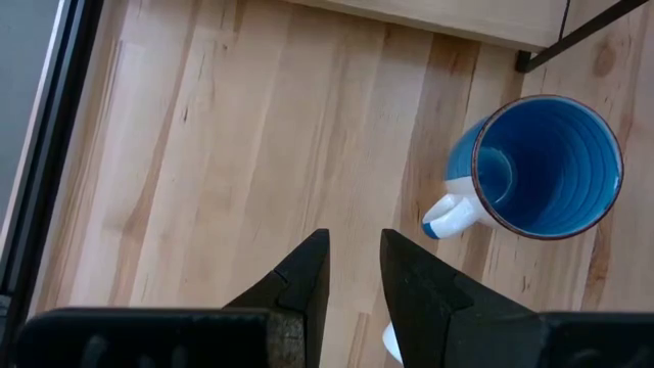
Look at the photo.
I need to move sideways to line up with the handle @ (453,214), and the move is 7.1 cm to the right.
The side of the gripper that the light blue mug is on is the right.
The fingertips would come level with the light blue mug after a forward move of 15.2 cm.
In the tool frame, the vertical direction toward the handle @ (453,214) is down.
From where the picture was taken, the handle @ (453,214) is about 21.7 cm away.
